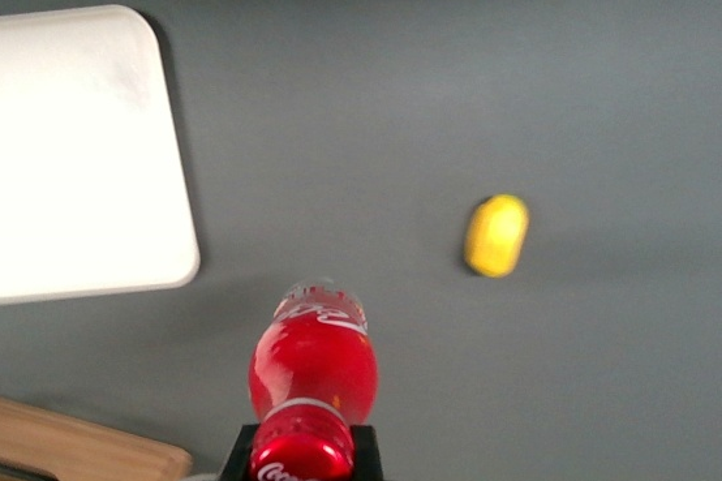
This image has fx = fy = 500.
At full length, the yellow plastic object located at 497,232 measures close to 3.1 inches.
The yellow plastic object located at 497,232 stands 1.7 inches high.
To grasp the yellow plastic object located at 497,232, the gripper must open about 2.1 inches.
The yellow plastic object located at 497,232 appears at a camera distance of 18.8 inches.
